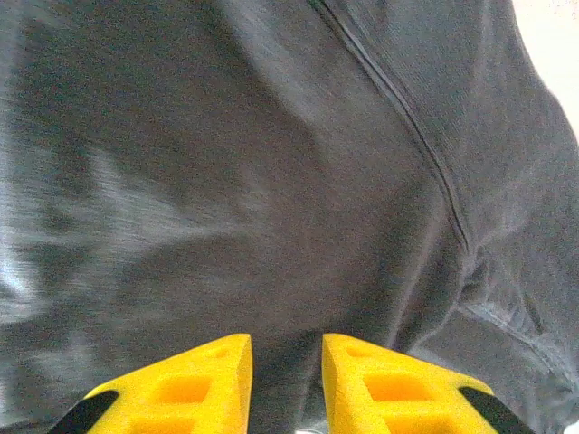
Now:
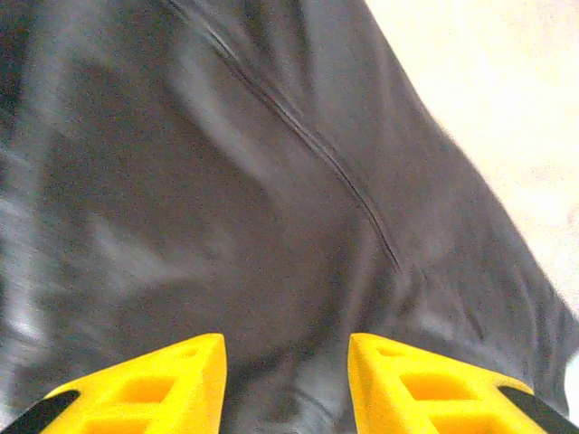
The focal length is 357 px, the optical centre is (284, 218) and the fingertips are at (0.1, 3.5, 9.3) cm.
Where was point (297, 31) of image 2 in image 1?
out of view
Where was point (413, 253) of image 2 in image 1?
[483, 230]
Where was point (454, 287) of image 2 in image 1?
[516, 271]
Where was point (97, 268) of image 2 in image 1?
[96, 219]
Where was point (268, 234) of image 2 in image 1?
[312, 192]
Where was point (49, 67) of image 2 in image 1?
out of view
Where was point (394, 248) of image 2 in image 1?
[464, 222]
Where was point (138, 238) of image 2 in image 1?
[150, 186]
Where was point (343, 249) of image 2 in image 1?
[402, 217]
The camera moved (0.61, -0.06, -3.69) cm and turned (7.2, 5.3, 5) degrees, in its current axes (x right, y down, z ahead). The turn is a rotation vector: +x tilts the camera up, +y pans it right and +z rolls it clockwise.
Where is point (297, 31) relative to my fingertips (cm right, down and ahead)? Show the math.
Same point in image 1: out of view, so can't triangulate
Depth by eye ≈ 17.3 cm
Right of the camera = (x − centre x) × depth ÷ focal length = (297 − 284) × 17.3 ÷ 357 = 0.6 cm
Down from the camera = (y − centre y) × depth ÷ focal length = (31 − 218) × 17.3 ÷ 357 = -9.1 cm
From the fingertips = (right, down, depth) − fingertips = (0.6, -9.1, 17.3) − (0.1, 3.5, 9.3) = (0.5, -12.6, 8.0) cm
Would the fingertips close on that exact spot? no
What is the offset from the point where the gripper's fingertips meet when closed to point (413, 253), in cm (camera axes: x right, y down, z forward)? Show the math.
Same point in image 1: (483, 230)
Lens distortion: small
Without the rotation = (483, 230) rotated by (-7.2, -5.3, -5) degrees = (445, 258)
Parallax in x = 445 − 413 = 32 px
Pixels from centre = 445 − 284 = 161 px
Depth = (focal length × move right − pixels from centre × move ahead) ÷ parallax = (357 × 0.61 − 161 × (-3.69)) ÷ 32 = (217.77 − (-594.09)) ÷ 32 = 811.86 ÷ 32 = 25.4 cm
Right of the camera = (x − centre x) × depth ÷ focal length = (413 − 284) × 25.4 ÷ 357 = 9.2 cm
Down from the camera = (y − centre y) × depth ÷ focal length = (253 − 218) × 25.4 ÷ 357 = 2.5 cm
From the fingertips = (right, down, depth) − fingertips = (9.2, 2.5, 25.4) − (0.1, 3.5, 9.3) = (9.1, -1.0, 16.1) cm
Would the fingertips close on that exact spot? no
